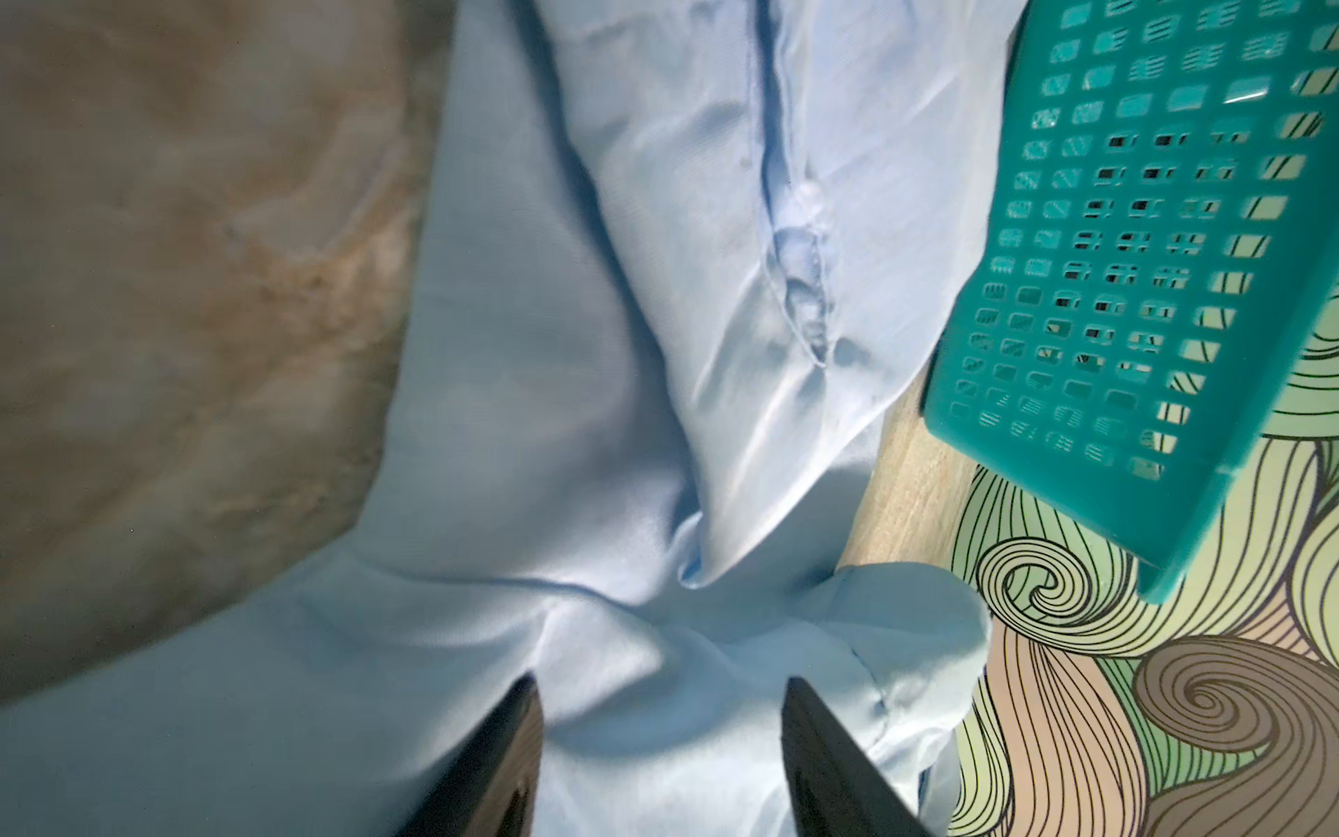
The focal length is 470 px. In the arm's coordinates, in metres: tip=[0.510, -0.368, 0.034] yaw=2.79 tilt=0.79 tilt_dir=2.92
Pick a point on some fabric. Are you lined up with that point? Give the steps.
Fabric: pixel (704, 231)
Where the gripper would land if it went straight down: (607, 657)
Error right in the picture ≈ 0.015 m
Error up in the picture ≈ 0.082 m
Picture right, in the arm's axes = (cos(yaw), sin(yaw)) = (cos(2.79), sin(2.79)) = (-0.939, 0.344)
Picture up, in the arm's axes = (-sin(yaw), cos(yaw)) = (-0.344, -0.939)
Move = error right × picture right + error up × picture up = 0.015 × (-0.939, 0.344) + 0.082 × (-0.344, -0.939) = (-0.042, -0.072) m
Goal = tip + move = (0.510, -0.368) + (-0.042, -0.072) = (0.468, -0.440) m
Distance to move = √((-0.042)² + (-0.072)²) = 0.083 m
Lined up (within 0.02 m)? 0.083 ≥ 0.02, so no
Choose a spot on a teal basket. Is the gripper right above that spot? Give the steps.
Teal basket: pixel (1141, 300)
Where the gripper would land if it went straight down: (607, 657)
Error right in the picture ≈ 0.196 m
Error up in the picture ≈ 0.060 m
Picture right, in the arm's axes = (cos(yaw), sin(yaw)) = (cos(2.79), sin(2.79)) = (-0.939, 0.344)
Picture up, in the arm's axes = (-sin(yaw), cos(yaw)) = (-0.344, -0.939)
Move = error right × picture right + error up × picture up = 0.196 × (-0.939, 0.344) + 0.060 × (-0.344, -0.939) = (-0.205, 0.011) m
Goal = tip + move = (0.510, -0.368) + (-0.205, 0.011) = (0.305, -0.357) m
Distance to move = √((-0.205)² + 0.011²) = 0.205 m
Lined up (within 0.02 m)? 0.205 ≥ 0.02, so no
